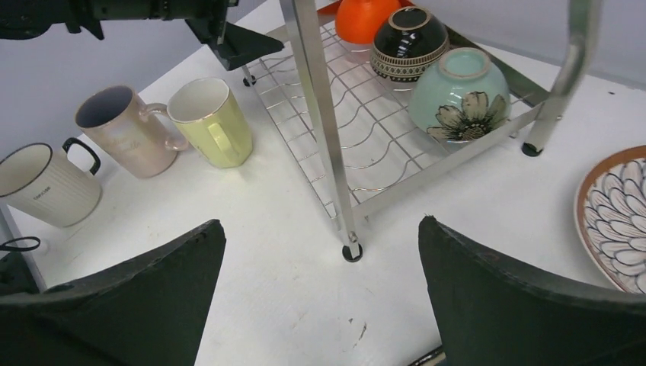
If someone wants to set a spoon beside the tan mug seen at 115,121 on the same side as the gripper, which side, right or left, in the camera's view should they use?
Answer:
Right.
Is a right pan the correct fix for the yellow-green mug seen at 222,145 being off-centre?
Answer:
No.
A person stands in front of the camera, facing it. Which of their hands, right or left, is farther from the tan mug seen at 115,121?
Answer:
Left.
Which side edge of the image, left or right, would the yellow-green mug seen at 222,145 reach if pushed sideways along the longest route out?
Answer:
Right.
